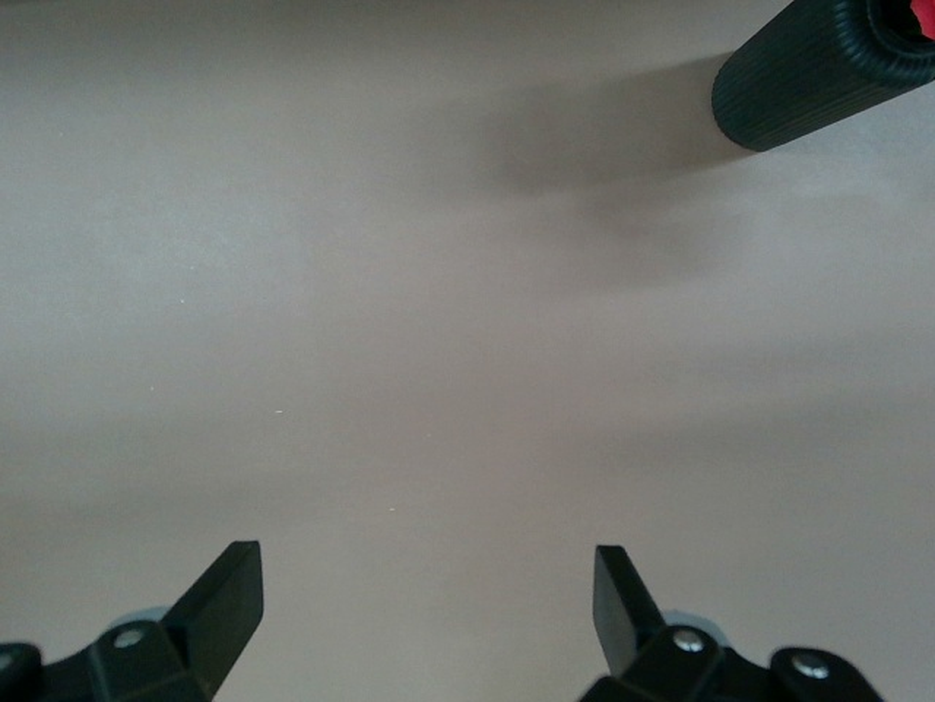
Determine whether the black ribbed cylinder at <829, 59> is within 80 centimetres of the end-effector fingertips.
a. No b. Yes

b. Yes

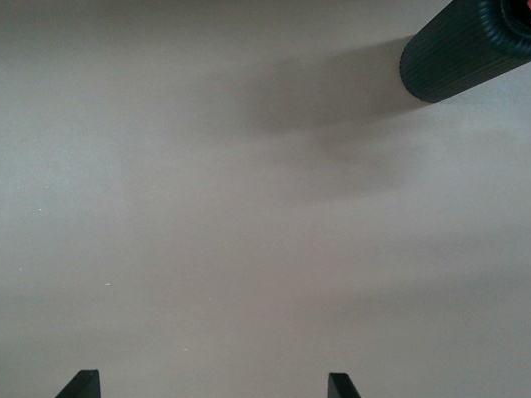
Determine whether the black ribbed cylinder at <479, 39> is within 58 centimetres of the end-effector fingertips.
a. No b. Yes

b. Yes

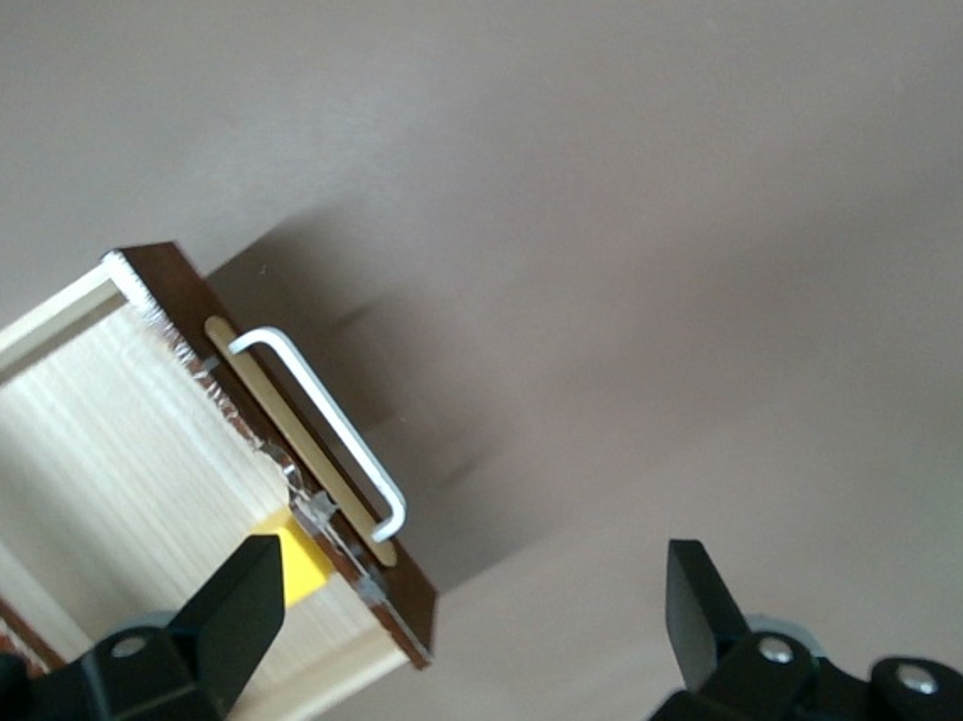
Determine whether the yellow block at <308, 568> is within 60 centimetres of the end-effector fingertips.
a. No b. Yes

b. Yes

